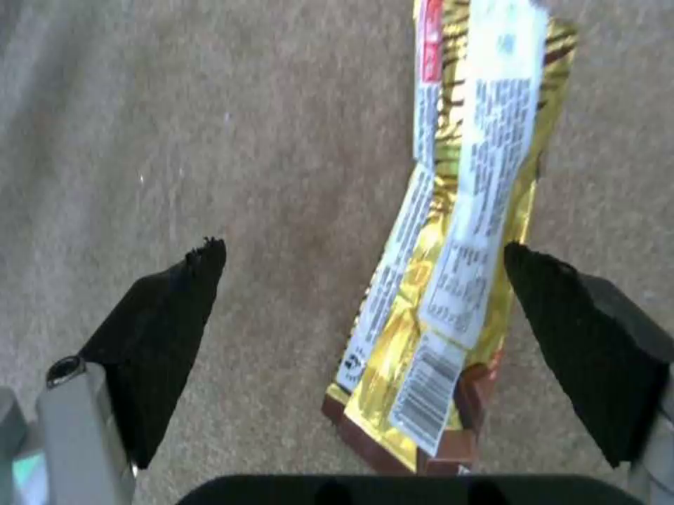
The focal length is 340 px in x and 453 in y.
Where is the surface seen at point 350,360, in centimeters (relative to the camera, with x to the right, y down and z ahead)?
(0.7, 4.5, 18.9)

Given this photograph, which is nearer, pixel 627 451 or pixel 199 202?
pixel 627 451

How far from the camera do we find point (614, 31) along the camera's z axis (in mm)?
183

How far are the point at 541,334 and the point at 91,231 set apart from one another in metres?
0.314

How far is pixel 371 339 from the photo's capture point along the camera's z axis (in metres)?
0.186

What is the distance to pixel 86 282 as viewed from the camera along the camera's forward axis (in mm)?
267

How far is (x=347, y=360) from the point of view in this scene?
0.190m

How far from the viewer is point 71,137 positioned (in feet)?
0.991

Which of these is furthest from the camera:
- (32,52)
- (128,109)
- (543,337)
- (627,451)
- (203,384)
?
(32,52)

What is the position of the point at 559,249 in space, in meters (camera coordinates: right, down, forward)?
(0.113, -0.001, 0.172)

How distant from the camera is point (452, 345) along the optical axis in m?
0.166

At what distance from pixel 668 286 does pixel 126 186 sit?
1.131 feet

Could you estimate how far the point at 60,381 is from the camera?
6.5cm

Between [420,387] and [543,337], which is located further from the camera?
[420,387]

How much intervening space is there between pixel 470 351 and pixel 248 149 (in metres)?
0.176

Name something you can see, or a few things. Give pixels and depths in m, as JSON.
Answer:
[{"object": "wrapper", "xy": [456, 231], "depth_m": 0.178}]

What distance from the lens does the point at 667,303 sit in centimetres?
15.5

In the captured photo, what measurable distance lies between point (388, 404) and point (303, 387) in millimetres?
53
